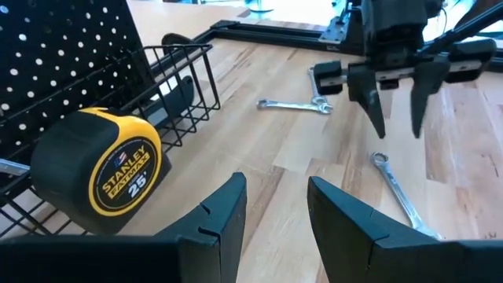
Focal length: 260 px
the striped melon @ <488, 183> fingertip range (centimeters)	No striped melon in view.
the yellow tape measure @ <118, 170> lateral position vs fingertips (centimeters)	left: 10
